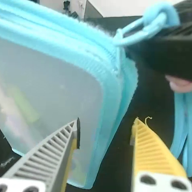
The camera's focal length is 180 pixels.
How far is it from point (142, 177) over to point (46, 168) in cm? Looks like 4.2 centimetres.
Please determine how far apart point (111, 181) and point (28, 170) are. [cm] I'd say 21.2 centimetres.
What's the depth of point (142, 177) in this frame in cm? I'd say 8.0 centimetres.
